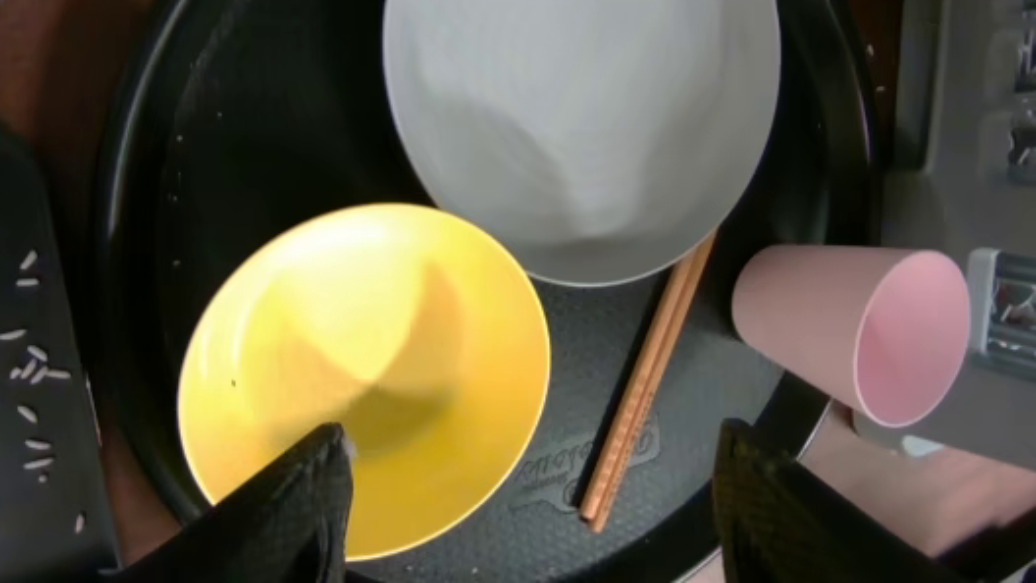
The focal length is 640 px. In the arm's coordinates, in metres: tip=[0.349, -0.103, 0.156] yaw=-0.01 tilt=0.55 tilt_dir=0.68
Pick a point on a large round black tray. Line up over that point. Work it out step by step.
Large round black tray: at (250, 144)
Spot straight below the gripper: (345, 275)
Gap right in the picture ≈ -0.031 m
Gap up in the picture ≈ 0.049 m
Picture right, in the arm's axes = (cos(yaw), sin(yaw)) = (cos(-0.01), sin(-0.01)) = (1.000, -0.010)
Picture up, in the arm's axes = (-sin(yaw), cos(yaw)) = (0.010, 1.000)
Move = gap right × picture right + gap up × picture up = -0.031 × (1.000, -0.010) + 0.049 × (0.010, 1.000) = (-0.031, 0.049) m
New position = tip + move = (0.349, -0.103) + (-0.031, 0.049) = (0.318, -0.054) m
Length of the move = √((-0.031)² + 0.049²) = 0.058 m
Already lined up (within 0.02 m)? 0.058 ≥ 0.02, so no
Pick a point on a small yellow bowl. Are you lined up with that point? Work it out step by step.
Small yellow bowl: at (371, 328)
Spot straight below the gripper: (345, 275)
Gap right in the picture ≈ 0.009 m
Gap up in the picture ≈ -0.022 m
Picture right, in the arm's axes = (cos(yaw), sin(yaw)) = (cos(-0.01), sin(-0.01)) = (1.000, -0.010)
Picture up, in the arm's axes = (-sin(yaw), cos(yaw)) = (0.010, 1.000)
Move = gap right × picture right + gap up × picture up = 0.009 × (1.000, -0.010) + (-0.022) × (0.010, 1.000) = (0.009, -0.022) m
New position = tip + move = (0.349, -0.103) + (0.009, -0.022) = (0.358, -0.125) m
Length of the move = √(0.009² + (-0.022)²) = 0.024 m
Lined up (within 0.02 m)? 0.024 ≥ 0.02, so no
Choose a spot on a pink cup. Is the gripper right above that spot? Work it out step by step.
Pink cup: at (852, 311)
Spot straight below the gripper: (345, 275)
Gap right in the picture ≈ 0.187 m
Gap up in the picture ≈ -0.016 m
Picture right, in the arm's axes = (cos(yaw), sin(yaw)) = (cos(-0.01), sin(-0.01)) = (1.000, -0.010)
Picture up, in the arm's axes = (-sin(yaw), cos(yaw)) = (0.010, 1.000)
Move = gap right × picture right + gap up × picture up = 0.187 × (1.000, -0.010) + (-0.016) × (0.010, 1.000) = (0.187, -0.018) m
New position = tip + move = (0.349, -0.103) + (0.187, -0.018) = (0.536, -0.121) m
Length of the move = √(0.187² + (-0.018)²) = 0.188 m
Lined up (within 0.02 m)? 0.188 ≥ 0.02, so no
